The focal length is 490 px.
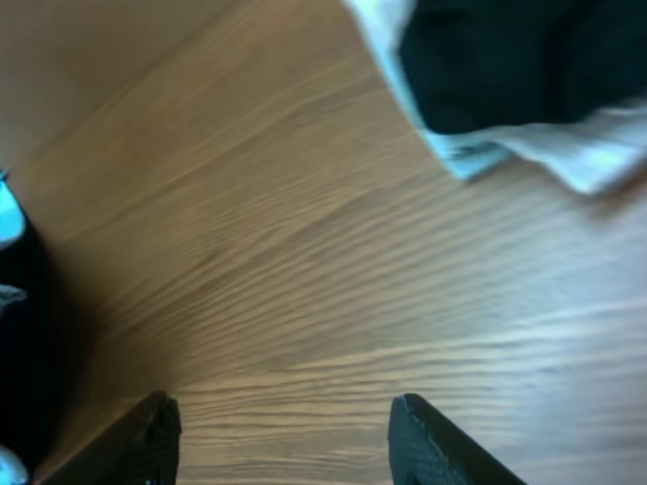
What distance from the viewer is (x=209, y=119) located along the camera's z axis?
50.0 centimetres

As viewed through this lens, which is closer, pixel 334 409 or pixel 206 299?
pixel 334 409

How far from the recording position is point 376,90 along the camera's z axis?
40.0cm

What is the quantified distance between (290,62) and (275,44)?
0.030 m

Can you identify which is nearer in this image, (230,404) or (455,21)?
(455,21)

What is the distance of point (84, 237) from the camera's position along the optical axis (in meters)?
0.591

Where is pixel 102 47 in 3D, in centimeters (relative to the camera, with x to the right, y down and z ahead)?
(-24.3, -21.5, 51.4)

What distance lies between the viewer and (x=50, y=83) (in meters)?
0.546

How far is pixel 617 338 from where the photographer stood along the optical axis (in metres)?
0.292

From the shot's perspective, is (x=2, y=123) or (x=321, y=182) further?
(x=2, y=123)

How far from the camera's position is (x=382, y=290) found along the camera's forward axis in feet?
1.223

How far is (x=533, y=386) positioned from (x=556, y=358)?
0.022 metres

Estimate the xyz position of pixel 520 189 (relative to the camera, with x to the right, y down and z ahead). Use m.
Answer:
(0.128, -0.035, 0.331)

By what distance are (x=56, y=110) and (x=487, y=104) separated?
22.32 inches

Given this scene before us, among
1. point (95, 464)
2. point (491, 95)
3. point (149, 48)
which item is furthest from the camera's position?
point (149, 48)

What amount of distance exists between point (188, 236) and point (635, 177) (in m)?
0.376

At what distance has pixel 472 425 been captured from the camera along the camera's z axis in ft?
1.071

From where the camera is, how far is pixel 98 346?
54.6cm

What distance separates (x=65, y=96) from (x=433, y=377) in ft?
1.761

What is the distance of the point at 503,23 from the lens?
23.1 cm

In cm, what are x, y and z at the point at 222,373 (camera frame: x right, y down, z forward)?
(-9.3, 12.0, 44.4)

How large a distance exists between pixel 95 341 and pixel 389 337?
1.212ft

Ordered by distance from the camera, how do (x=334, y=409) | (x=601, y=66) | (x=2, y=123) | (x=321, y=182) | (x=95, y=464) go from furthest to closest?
1. (x=2, y=123)
2. (x=321, y=182)
3. (x=334, y=409)
4. (x=601, y=66)
5. (x=95, y=464)
